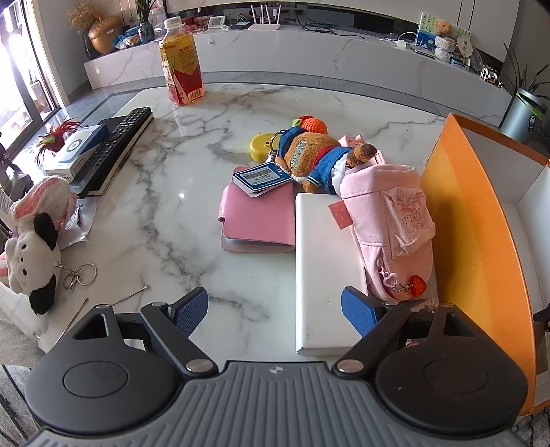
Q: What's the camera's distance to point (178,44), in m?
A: 0.334m
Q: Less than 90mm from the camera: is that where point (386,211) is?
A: no
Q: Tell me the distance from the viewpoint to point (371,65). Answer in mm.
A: 1260mm
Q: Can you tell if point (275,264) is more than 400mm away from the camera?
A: no
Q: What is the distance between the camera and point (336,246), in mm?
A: 223mm
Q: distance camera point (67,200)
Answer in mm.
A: 241mm
